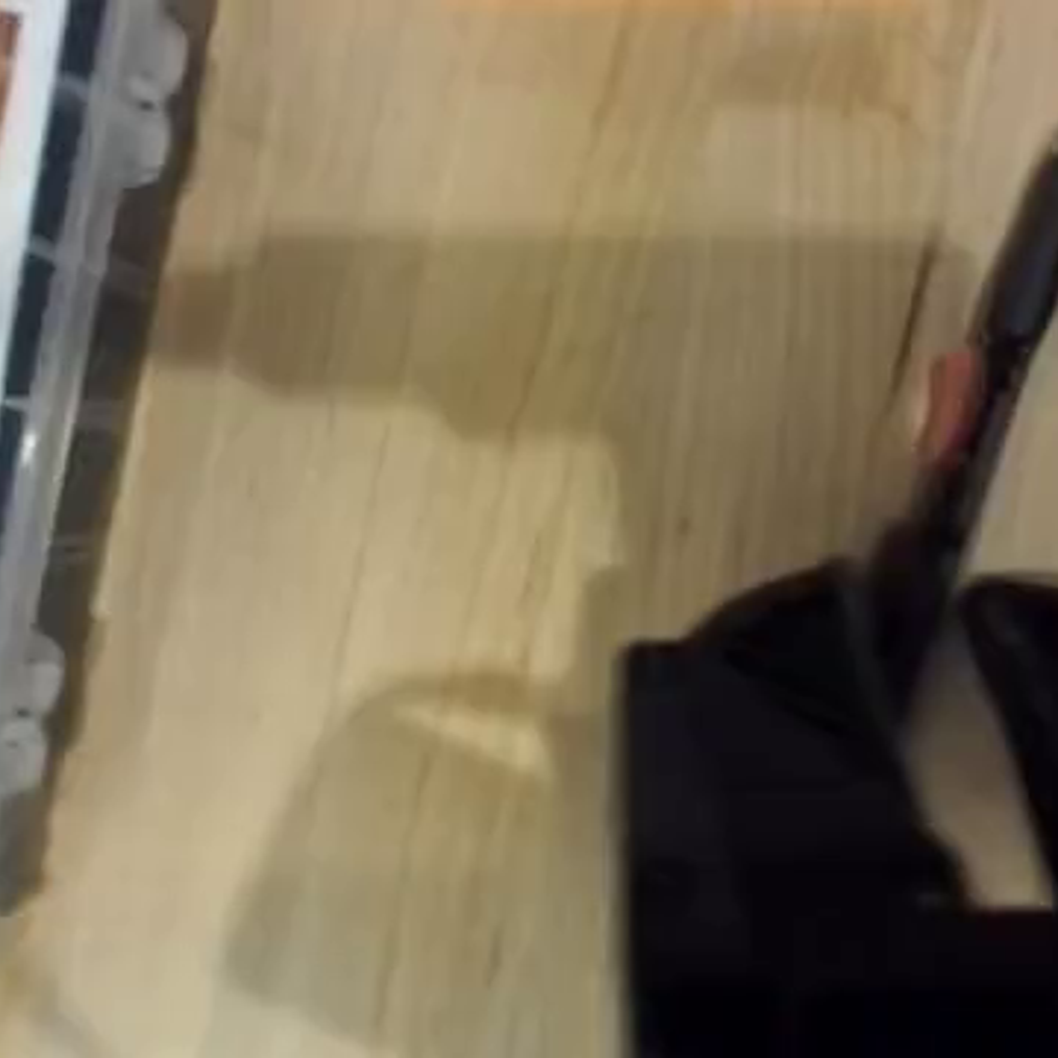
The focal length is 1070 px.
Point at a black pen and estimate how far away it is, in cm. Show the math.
Location: (980, 377)
Endpoints: (936, 372), (1014, 401)
Size in pixels = sqrt((1014 - 936)**2 + (401 - 372)**2) = 83 px
True size ~ 1.5 cm
Distance = focal length * true size / size in pixels = 1070 * 1.5 / 83 = 19.3 cm
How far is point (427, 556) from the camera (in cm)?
20.0
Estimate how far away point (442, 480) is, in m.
0.200
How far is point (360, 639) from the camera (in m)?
0.200
